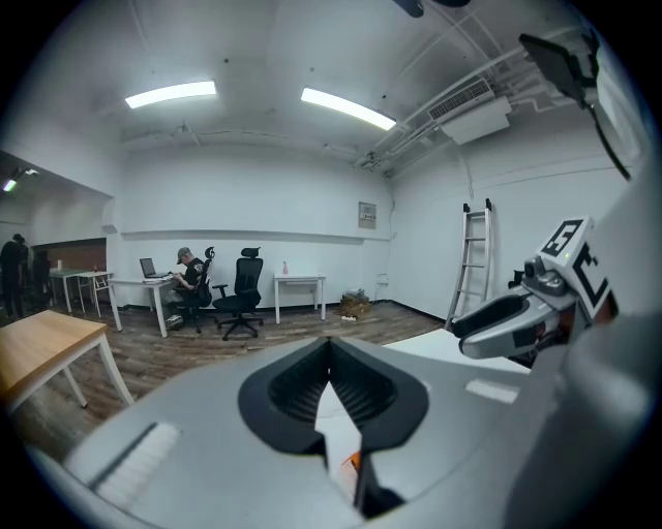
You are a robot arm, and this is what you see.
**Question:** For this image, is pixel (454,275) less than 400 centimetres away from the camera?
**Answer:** Yep

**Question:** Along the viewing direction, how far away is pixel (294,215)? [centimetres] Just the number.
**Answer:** 249

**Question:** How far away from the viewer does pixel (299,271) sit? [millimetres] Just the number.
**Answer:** 2644

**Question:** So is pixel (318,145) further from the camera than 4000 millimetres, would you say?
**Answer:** Nope

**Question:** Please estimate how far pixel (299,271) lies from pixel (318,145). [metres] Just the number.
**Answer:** 2.17

